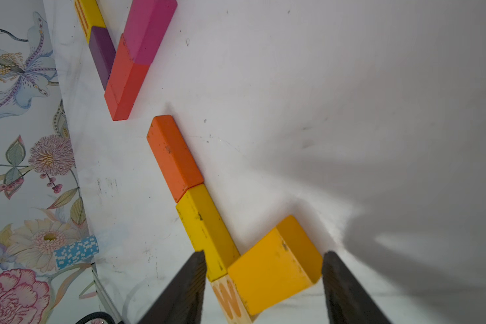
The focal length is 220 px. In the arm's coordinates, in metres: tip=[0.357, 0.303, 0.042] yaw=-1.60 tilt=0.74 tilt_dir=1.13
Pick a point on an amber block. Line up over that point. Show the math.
Amber block: at (272, 269)
Going straight down, the gripper lands at: (283, 249)
Offset right in the picture ≈ -0.007 m
Offset up in the picture ≈ -0.014 m
Picture right, in the arm's axes = (cos(yaw), sin(yaw)) = (cos(-1.60), sin(-1.60)) = (-0.029, -1.000)
Picture up, in the arm's axes = (-sin(yaw), cos(yaw)) = (1.000, -0.029)
Move = offset right · picture right + offset up · picture up = -0.007 · (-0.029, -1.000) + (-0.014) · (1.000, -0.029) = (-0.014, 0.007) m
New position = tip + move = (0.357, 0.303) + (-0.014, 0.007) = (0.343, 0.310) m
Distance to move = √((-0.014)² + 0.007²) = 0.016 m
Lined up before moving (within 0.02 m)? 0.016 < 0.02, so yes
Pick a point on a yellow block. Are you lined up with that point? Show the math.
Yellow block: at (206, 228)
Going straight down, the gripper lands at: (283, 249)
Offset right in the picture ≈ -0.062 m
Offset up in the picture ≈ -0.014 m (as if seen from straight overhead; perspective puts the point's pixel above the landing spot)
Picture right, in the arm's axes = (cos(yaw), sin(yaw)) = (cos(-1.60), sin(-1.60)) = (-0.029, -1.000)
Picture up, in the arm's axes = (-sin(yaw), cos(yaw)) = (1.000, -0.029)
Move = offset right · picture right + offset up · picture up = -0.062 · (-0.029, -1.000) + (-0.014) · (1.000, -0.029) = (-0.012, 0.062) m
New position = tip + move = (0.357, 0.303) + (-0.012, 0.062) = (0.345, 0.365) m
Distance to move = √((-0.012)² + 0.062²) = 0.063 m
Lined up (within 0.02 m)? 0.063 ≥ 0.02, so no
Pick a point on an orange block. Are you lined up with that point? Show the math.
Orange block: at (174, 156)
Going straight down, the gripper lands at: (283, 249)
Offset right in the picture ≈ -0.096 m
Offset up in the picture ≈ 0.026 m
Picture right, in the arm's axes = (cos(yaw), sin(yaw)) = (cos(-1.60), sin(-1.60)) = (-0.029, -1.000)
Picture up, in the arm's axes = (-sin(yaw), cos(yaw)) = (1.000, -0.029)
Move = offset right · picture right + offset up · picture up = -0.096 · (-0.029, -1.000) + 0.026 · (1.000, -0.029) = (0.029, 0.095) m
New position = tip + move = (0.357, 0.303) + (0.029, 0.095) = (0.386, 0.398) m
Distance to move = √(0.029² + 0.095²) = 0.099 m
Lined up (within 0.02 m)? 0.099 ≥ 0.02, so no
